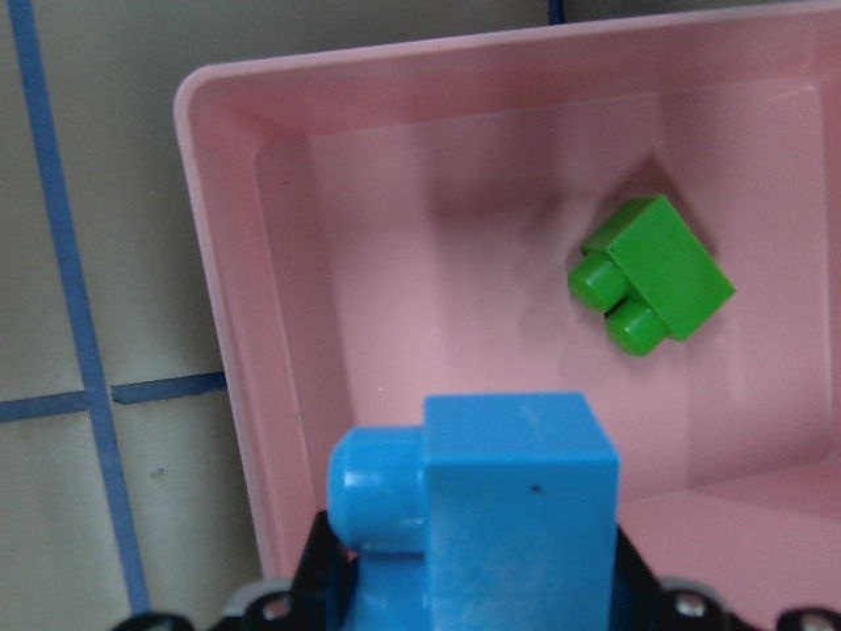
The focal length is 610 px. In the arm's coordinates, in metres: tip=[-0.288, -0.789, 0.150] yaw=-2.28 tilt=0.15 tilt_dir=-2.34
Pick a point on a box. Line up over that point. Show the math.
Box: at (398, 200)
Where the gripper would land: (471, 536)
Gap right in the picture ≈ 0.000 m
Gap up in the picture ≈ 0.098 m
Picture right, in the arm's axes = (cos(yaw), sin(yaw)) = (cos(-2.28), sin(-2.28)) = (-0.651, -0.759)
Picture up, in the arm's axes = (-sin(yaw), cos(yaw)) = (0.759, -0.651)
Move = gap right * picture right + gap up * picture up = 0.000 * (-0.651, -0.759) + 0.098 * (0.759, -0.651) = (0.074, -0.064) m
Target = tip + move = (-0.288, -0.789) + (0.074, -0.064) = (-0.214, -0.853) m
Distance to move = sqrt(0.074^2 + (-0.064)^2) = 0.098 m
Lined up before moving (within 0.02 m)? 0.098 >= 0.02, so no
